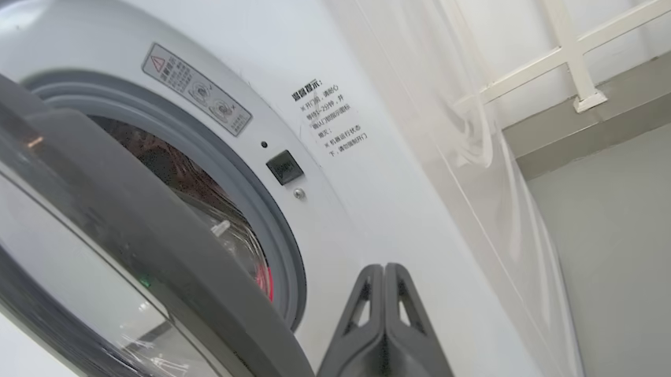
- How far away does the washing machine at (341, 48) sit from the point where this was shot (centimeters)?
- 20.7 centimetres
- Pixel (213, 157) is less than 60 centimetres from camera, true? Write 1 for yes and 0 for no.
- 1
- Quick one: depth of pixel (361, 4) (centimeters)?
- 24.1 centimetres
